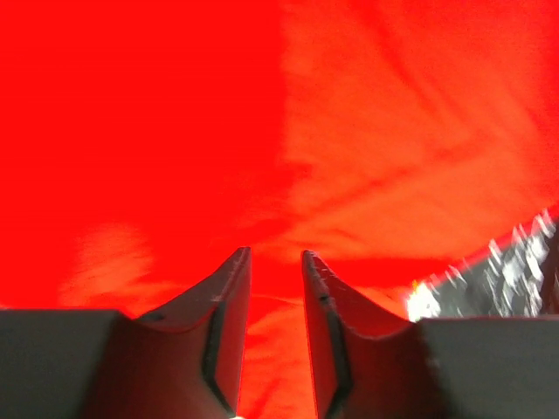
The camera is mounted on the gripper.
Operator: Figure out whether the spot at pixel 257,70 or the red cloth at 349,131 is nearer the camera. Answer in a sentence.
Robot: Weighing the red cloth at 349,131 against the spot at pixel 257,70 for camera distance, the nearer is the spot at pixel 257,70.
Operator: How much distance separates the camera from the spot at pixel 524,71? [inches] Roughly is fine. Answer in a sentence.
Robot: Along the camera's viewing axis, the spot at pixel 524,71 is 12in out.
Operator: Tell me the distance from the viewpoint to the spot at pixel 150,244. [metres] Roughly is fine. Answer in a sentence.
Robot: The camera sees the spot at pixel 150,244 at a depth of 0.22m.
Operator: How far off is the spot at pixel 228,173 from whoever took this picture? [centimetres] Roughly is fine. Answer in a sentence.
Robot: The estimated depth of the spot at pixel 228,173 from the camera is 22cm.
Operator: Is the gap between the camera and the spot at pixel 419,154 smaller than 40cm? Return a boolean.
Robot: True
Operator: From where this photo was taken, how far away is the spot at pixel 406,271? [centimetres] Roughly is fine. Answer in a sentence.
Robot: In this image, the depth of the spot at pixel 406,271 is roughly 32cm.
